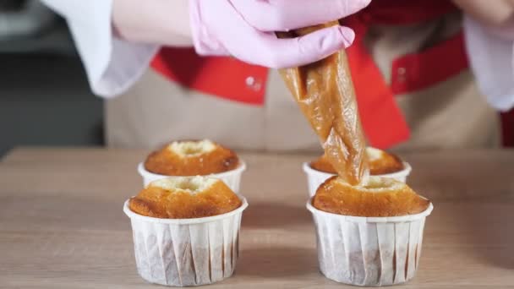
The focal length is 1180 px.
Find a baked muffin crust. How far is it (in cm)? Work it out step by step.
Position in the image: (369, 198)
Edges: (314, 196), (429, 201)
Apparent span = sqrt((429 - 314)^2 + (201 - 196)^2) = 115 px
True span: about 6.6 cm
Depth = focal length * true span / apparent span = 1180 * 6.6 / 115 = 67.7 cm
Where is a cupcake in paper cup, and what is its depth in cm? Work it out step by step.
Position in the image: (186, 231)
Edges: (133, 247), (247, 205)
Apparent span = sqrt((247 - 133)^2 + (247 - 205)^2) = 121 px
True span: about 6.9 cm
Depth = focal length * true span / apparent span = 1180 * 6.9 / 121 = 67.3 cm
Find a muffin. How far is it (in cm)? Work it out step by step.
Position in the image: (184, 199)
Edges: (130, 200), (238, 198)
Apparent span = sqrt((238 - 130)^2 + (200 - 198)^2) = 108 px
True span: about 6.3 cm
Depth = focal length * true span / apparent span = 1180 * 6.3 / 108 = 68.8 cm
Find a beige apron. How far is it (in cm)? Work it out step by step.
Position in the image: (285, 119)
Edges: (109, 119), (481, 95)
Apparent span = sqrt((481 - 109)^2 + (119 - 95)^2) = 373 px
True span: about 30.4 cm
Depth = focal length * true span / apparent span = 1180 * 30.4 / 373 = 96.2 cm
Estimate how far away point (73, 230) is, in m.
0.763
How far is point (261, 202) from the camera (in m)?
0.832
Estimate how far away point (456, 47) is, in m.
0.940
